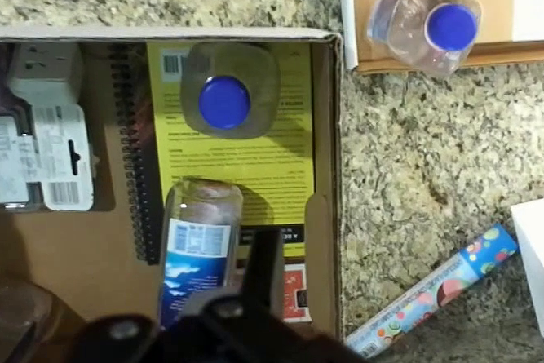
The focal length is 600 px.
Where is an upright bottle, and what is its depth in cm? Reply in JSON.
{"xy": [228, 93], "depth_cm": 34.3}
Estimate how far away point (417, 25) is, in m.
0.417
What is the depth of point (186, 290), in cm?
50.6
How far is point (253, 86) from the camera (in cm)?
36.1
